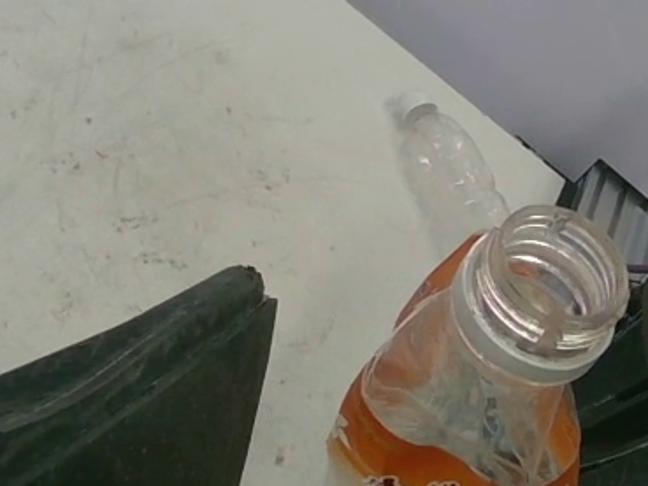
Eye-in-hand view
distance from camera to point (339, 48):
71.9 centimeters.
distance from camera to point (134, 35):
61.8 centimeters.
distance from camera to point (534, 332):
12.9 centimeters.
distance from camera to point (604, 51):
71.9 centimeters.
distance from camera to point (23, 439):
7.8 centimeters.
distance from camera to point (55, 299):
48.3 centimeters.
